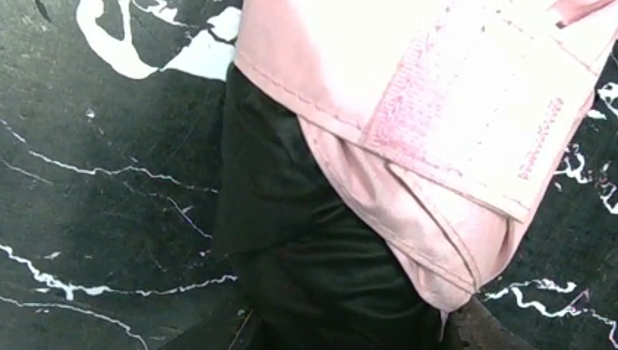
[request] The spot at pixel (374,290) and the spot at pixel (2,122): which one is nearer to the camera?
[reply] spot at pixel (374,290)
[request] For this image, is the spot at pixel (576,110) less than 0.07 m away from the camera?
[reply] no
[request] How far does the camera sit from the spot at pixel (19,311), in m?
[reply] 0.15
